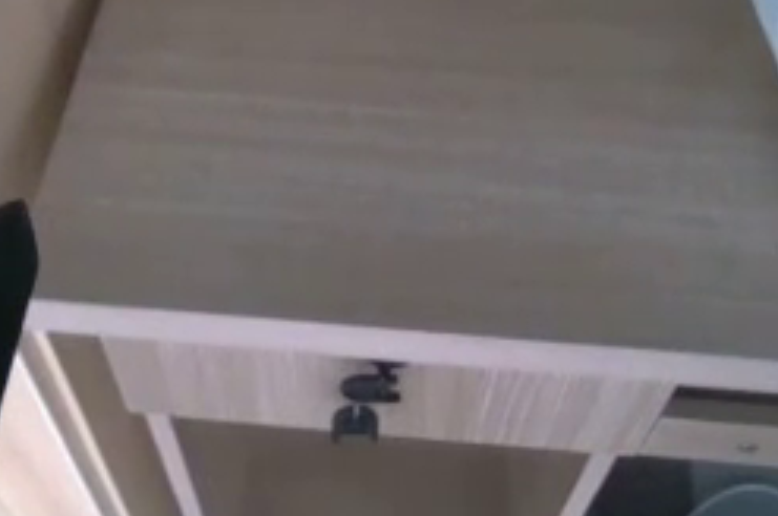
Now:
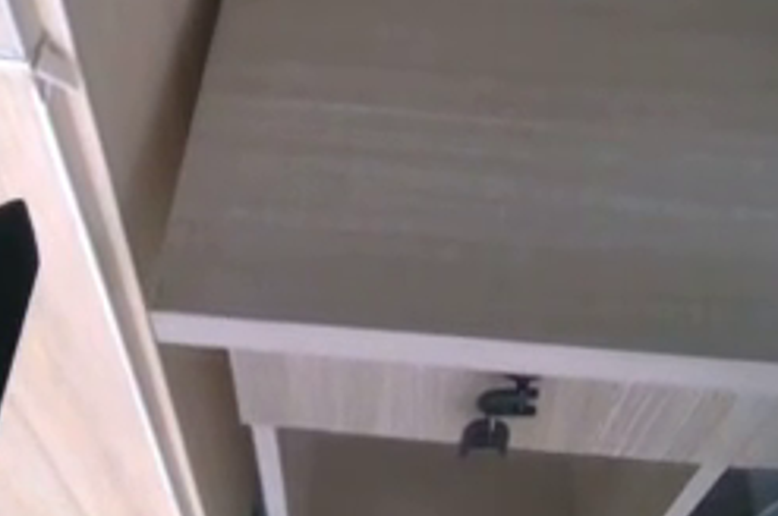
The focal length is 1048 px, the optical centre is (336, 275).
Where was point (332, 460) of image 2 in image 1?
[263, 455]
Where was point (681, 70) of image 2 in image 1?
[556, 59]
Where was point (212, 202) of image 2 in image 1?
[77, 190]
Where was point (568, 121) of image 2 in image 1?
[438, 109]
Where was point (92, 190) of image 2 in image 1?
out of view
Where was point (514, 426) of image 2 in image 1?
[381, 412]
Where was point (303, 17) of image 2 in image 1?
[183, 8]
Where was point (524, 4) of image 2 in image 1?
out of view
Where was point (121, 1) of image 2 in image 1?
out of view
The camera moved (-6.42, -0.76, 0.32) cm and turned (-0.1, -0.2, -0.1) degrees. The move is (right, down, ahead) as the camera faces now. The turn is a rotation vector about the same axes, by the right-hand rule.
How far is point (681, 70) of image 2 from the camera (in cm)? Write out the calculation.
In image 1: (556, 59)
Lens distortion: small
Corrected for the turn = (556, 59) rotated by (0.1, 0.2, 0.1) degrees = (560, 57)
Parallax in x = 560 − 681 = -121 px
Pixels from centre = 560 − 336 = 224 px
Depth = (focal length × move right − pixels from centre × move ahead) / parallax = (1048 × (-6.42) − 224 × 0.32) / (-121) = (-6728.16 − 71.68) / (-121) = -6799.84 / (-121) = 56.2 cm
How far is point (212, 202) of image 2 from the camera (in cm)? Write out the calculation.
In image 1: (77, 190)
Lens distortion: small
Corrected for the turn = (77, 190) rotated by (0.1, 0.2, 0.1) degrees = (81, 188)
Parallax in x = 81 − 212 = -131 px
Pixels from centre = 81 − 336 = -255 px
Depth = (focal length × move right − pixels from centre × move ahead) / parallax = (1048 × (-6.42) − (-255) × 0.32) / (-131) = (-6728.16 − (-81.6)) / (-131) = -6646.56 / (-131) = 50.7 cm
